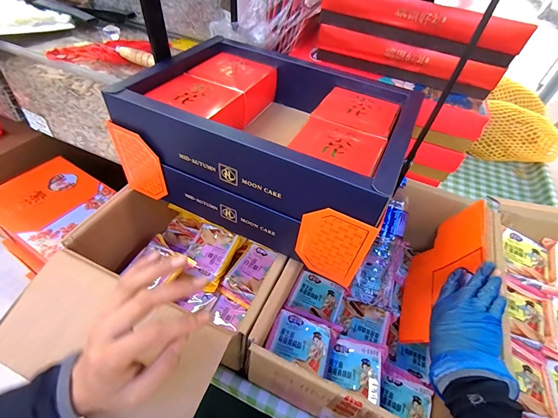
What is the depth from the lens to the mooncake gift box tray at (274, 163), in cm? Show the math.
Edge pixels: (104, 89), (400, 171)
True size across the line of sight ≈ 44.7 cm
Size in pixels = √((400 − 104)² + (171 − 89)²) = 307 px
Focal length ≈ 300 px
Depth = focal length × true size / size in pixels = 300 × 44.7 / 307 = 43.7 cm
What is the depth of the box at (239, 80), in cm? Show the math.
Edge pixels: (212, 56), (267, 106)
True size across the line of sight ≈ 12.2 cm
Size in pixels = √((267 − 212)² + (106 − 56)²) = 74 px
Depth = focal length × true size / size in pixels = 300 × 12.2 / 74 = 49.5 cm
